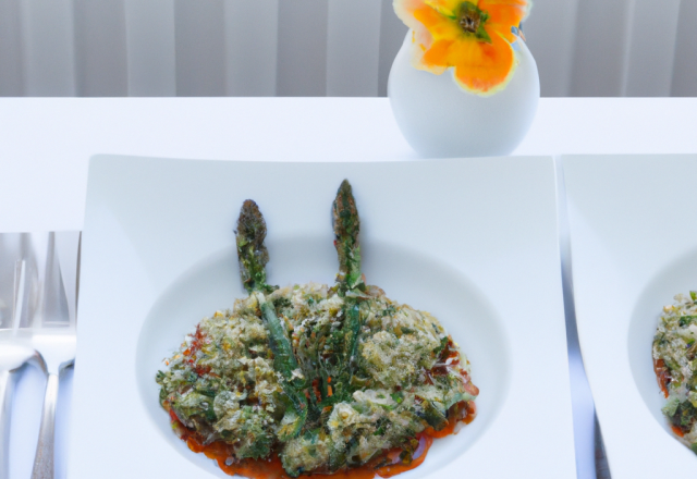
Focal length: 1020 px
sensor-to-white ceramic vase distance (centimeters): 62
the flower petal @ (484, 64) width estimate (centimeters): 4
the plated dish @ (316, 371) span across (centimeters): 15
the white ceramic vase span (centimeters): 9
